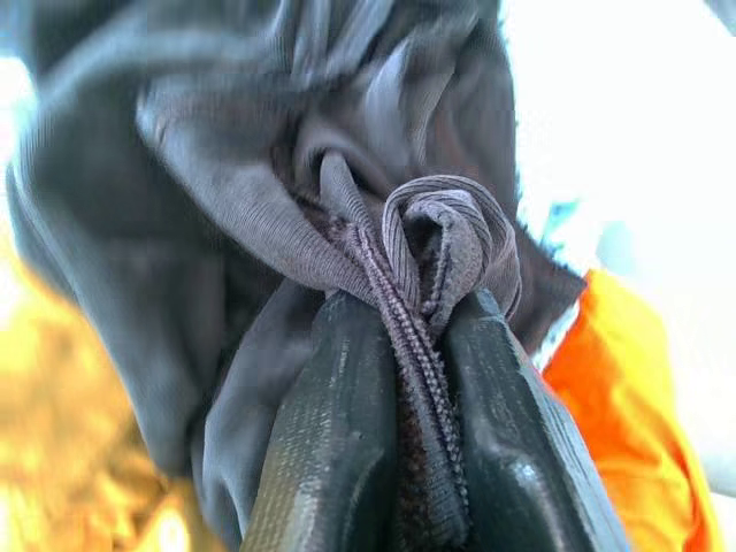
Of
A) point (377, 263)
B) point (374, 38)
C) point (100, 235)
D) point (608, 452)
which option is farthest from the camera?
point (608, 452)

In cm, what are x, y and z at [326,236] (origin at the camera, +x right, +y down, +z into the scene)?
(-0.8, -0.6, 8.3)

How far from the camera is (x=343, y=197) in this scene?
91mm

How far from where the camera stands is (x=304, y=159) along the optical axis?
10.8 cm

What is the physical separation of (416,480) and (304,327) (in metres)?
0.040

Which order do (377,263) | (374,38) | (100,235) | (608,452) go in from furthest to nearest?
(608,452), (374,38), (100,235), (377,263)

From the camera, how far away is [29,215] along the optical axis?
9.3 cm

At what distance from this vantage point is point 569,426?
2.23 inches

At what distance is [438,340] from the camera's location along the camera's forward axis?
2.76 inches

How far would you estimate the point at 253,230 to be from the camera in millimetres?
90

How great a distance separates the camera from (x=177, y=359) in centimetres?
10.5

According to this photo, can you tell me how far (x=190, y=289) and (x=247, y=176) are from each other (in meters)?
0.031

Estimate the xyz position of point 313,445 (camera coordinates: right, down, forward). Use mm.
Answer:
(-7, 21, 55)

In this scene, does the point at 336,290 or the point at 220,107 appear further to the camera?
the point at 220,107

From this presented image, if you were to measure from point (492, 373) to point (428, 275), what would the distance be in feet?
0.070

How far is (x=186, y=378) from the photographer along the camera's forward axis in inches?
4.16

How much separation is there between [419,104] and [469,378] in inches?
3.73

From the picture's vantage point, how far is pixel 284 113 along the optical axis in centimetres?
11.7

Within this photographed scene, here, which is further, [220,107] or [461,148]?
[461,148]

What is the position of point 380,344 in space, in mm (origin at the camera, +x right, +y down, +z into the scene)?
(2, 11, 67)

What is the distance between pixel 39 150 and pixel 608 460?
20.7 centimetres

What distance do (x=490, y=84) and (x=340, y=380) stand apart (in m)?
0.124
